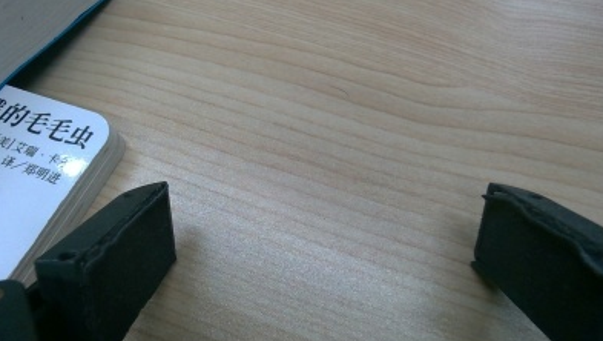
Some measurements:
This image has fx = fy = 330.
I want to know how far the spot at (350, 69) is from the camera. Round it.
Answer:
13 centimetres
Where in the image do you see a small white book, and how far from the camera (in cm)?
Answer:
(23, 175), 9 centimetres
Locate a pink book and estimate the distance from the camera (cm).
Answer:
I can't see the pink book here.
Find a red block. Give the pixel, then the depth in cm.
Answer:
I can't see the red block here.
